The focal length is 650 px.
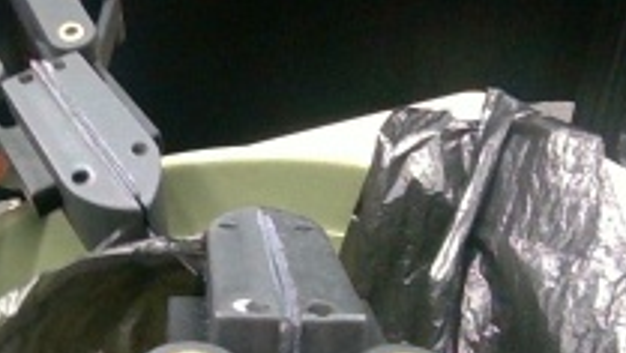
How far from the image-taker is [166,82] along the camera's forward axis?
1.247 metres

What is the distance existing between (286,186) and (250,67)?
3.610 ft

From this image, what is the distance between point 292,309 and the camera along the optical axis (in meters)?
0.083

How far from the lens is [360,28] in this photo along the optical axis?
1.382m

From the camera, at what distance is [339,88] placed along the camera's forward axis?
56.46 inches

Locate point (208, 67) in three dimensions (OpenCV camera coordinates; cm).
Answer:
(-20.7, -21.3, 127.1)

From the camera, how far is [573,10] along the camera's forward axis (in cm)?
160.3

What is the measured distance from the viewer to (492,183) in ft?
0.562

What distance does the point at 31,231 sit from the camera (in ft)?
0.668

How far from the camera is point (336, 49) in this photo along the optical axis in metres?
1.380

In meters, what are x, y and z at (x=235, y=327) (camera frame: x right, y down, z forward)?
(-0.010, 0.019, 0.080)

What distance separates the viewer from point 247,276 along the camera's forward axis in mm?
90

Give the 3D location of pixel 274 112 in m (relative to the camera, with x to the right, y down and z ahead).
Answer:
(-0.087, -0.135, 1.391)
